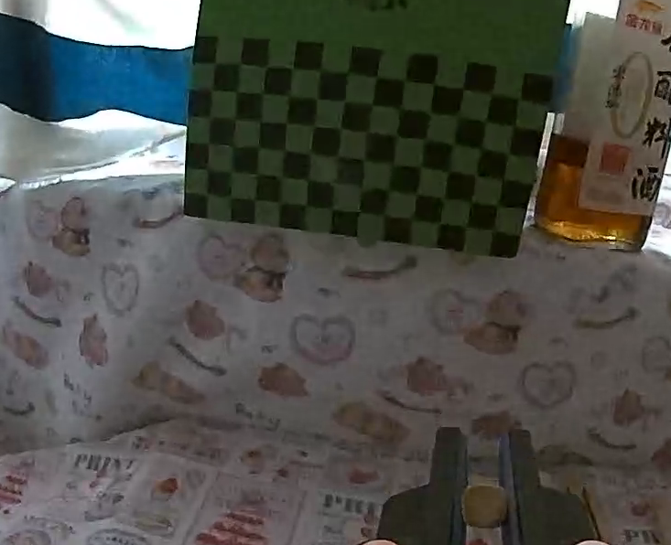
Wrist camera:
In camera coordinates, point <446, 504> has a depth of 8.4 centimetres.
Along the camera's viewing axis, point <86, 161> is 34.4 centimetres out.
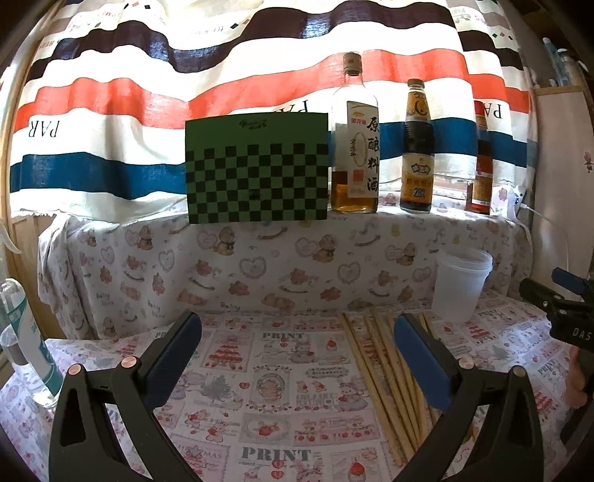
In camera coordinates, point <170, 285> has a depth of 29.9 centimetres.
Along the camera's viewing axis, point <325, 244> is 30.1 centimetres out.
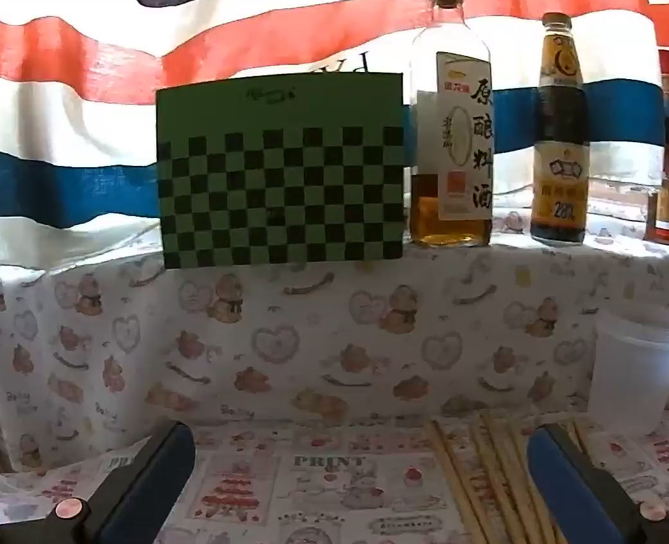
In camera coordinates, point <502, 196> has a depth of 36.9 centimetres.
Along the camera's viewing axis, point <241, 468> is 26.0 centimetres out.
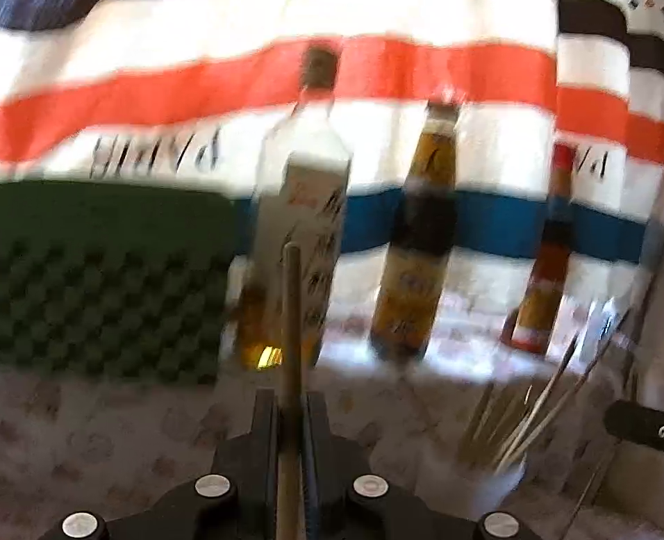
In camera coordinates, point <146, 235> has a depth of 24.0 centimetres.
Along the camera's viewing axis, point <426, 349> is 41.2 centimetres out.
